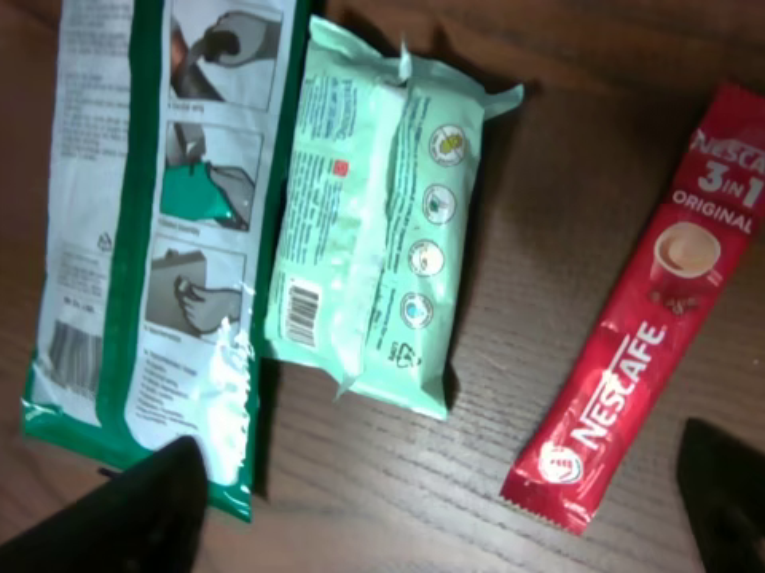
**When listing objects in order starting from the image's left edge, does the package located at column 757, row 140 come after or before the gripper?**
after

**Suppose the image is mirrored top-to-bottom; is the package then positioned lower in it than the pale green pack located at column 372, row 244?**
yes

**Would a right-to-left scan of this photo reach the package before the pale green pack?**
yes

